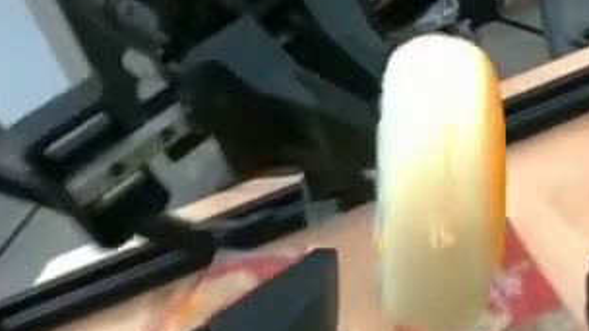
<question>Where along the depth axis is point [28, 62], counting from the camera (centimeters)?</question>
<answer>approximately 531.7 centimeters</answer>
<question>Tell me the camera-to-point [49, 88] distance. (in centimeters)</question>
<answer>approximately 539.2 centimeters</answer>
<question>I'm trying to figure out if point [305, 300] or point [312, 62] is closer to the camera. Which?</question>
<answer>point [305, 300]</answer>
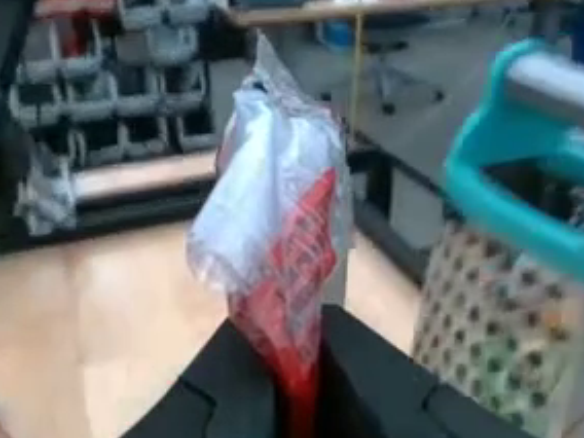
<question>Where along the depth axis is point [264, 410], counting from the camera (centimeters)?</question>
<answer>approximately 6.8 centimeters</answer>
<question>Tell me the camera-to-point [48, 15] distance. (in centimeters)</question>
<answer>approximately 207.9 centimeters</answer>
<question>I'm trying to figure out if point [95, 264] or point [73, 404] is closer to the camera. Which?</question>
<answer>point [73, 404]</answer>
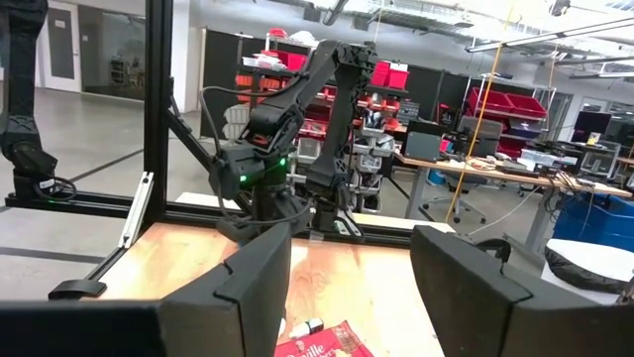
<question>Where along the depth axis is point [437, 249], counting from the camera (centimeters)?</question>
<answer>approximately 8.5 centimeters</answer>
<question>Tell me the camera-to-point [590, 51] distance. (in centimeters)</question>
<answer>approximately 444.1 centimeters</answer>
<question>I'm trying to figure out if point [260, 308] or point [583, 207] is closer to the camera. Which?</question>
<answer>point [260, 308]</answer>
